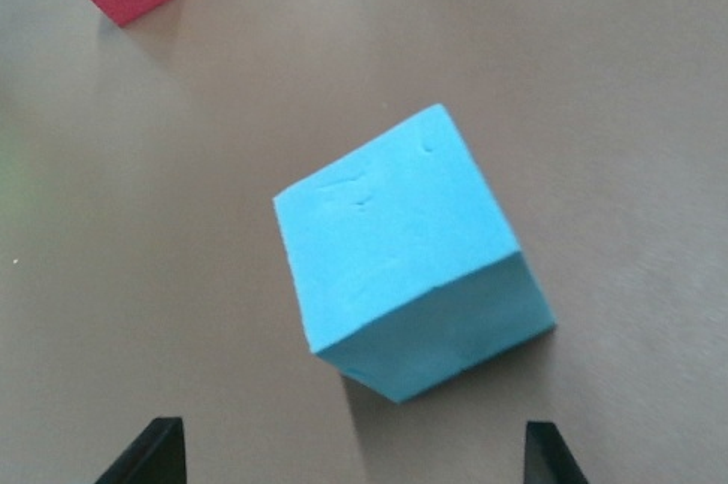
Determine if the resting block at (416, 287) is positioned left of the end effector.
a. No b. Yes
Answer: a
